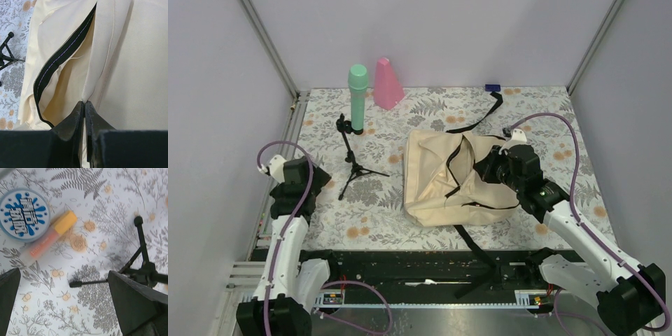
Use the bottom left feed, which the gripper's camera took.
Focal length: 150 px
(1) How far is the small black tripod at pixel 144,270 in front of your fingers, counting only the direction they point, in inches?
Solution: About 2 inches along the axis.
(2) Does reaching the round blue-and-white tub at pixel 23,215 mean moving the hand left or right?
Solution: I'd say left.
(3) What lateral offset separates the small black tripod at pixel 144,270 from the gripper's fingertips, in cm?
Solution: About 13 centimetres to the right.
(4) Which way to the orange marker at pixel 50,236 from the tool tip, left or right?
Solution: The orange marker at pixel 50,236? left.
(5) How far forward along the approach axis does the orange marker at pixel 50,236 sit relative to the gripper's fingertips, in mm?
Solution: 99 millimetres forward.
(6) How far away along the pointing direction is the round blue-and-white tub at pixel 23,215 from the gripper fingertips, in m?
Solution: 0.07 metres in the pointing direction.
